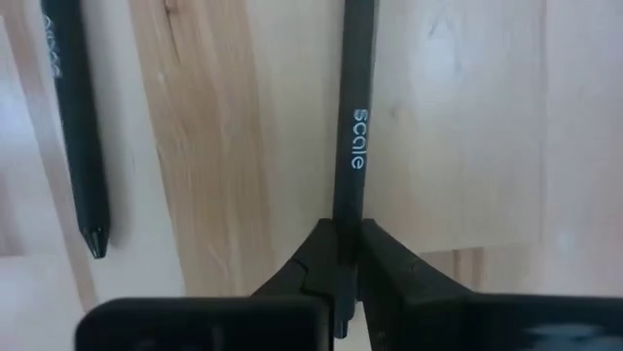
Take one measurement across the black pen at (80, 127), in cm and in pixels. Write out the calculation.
Real span ≈ 1.1 cm
Edge pixels: (63, 130), (96, 125)
Span in pixels = sqrt((96 - 63)^2 + (130 - 125)^2) = 33 px
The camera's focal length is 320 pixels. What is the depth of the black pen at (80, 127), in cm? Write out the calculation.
Distance from the camera = focal length * real span / span in pixels = 320 * 1.1 / 33 = 10.7 cm
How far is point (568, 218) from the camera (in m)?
0.107
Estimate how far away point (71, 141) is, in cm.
10.4
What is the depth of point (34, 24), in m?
0.102
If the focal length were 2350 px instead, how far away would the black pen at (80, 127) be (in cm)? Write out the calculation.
Distance from the camera = focal length * real span / span in pixels = 2350 * 1.1 / 33 = 78.3 cm
